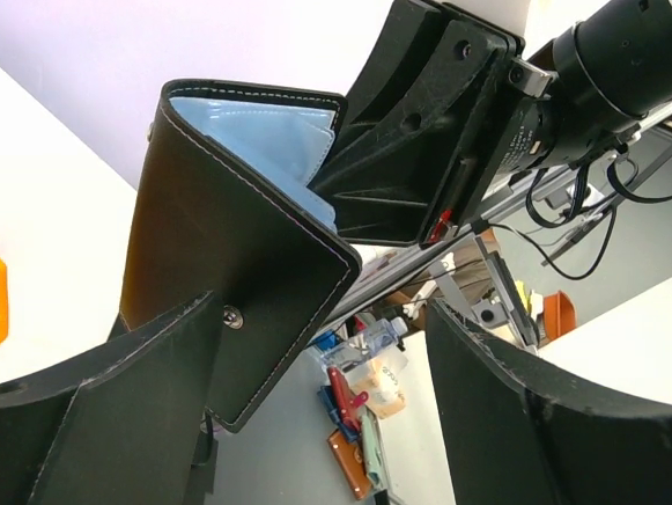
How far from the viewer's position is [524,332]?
0.623 m

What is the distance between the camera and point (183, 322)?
11.5cm

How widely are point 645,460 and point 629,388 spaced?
8.436 ft

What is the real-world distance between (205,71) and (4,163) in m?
0.283

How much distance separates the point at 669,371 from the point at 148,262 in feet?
8.451

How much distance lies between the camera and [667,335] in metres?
2.192

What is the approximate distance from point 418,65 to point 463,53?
0.078 feet

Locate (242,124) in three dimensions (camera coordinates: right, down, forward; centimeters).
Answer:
(-3.3, -4.4, 15.8)

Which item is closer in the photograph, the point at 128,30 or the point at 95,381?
the point at 95,381

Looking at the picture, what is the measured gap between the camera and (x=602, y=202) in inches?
24.46

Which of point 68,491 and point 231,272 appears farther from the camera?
point 231,272

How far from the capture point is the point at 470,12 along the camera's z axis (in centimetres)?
19.5

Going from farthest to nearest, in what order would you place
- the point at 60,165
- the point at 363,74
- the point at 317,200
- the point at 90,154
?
1. the point at 90,154
2. the point at 60,165
3. the point at 363,74
4. the point at 317,200

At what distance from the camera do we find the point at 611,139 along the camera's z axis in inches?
10.45

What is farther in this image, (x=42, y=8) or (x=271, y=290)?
(x=42, y=8)

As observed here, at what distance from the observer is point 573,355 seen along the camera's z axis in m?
2.404

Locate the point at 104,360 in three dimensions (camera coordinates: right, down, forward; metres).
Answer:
(-0.045, 0.021, 0.089)

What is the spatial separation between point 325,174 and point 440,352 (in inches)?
3.85

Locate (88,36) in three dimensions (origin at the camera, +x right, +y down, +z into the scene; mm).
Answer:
(-331, -288, 602)

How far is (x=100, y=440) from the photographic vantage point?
0.076 m

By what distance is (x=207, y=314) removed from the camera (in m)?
0.134

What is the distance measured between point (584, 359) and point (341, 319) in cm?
203.1

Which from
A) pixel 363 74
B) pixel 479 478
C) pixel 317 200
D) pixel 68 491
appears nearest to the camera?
pixel 68 491
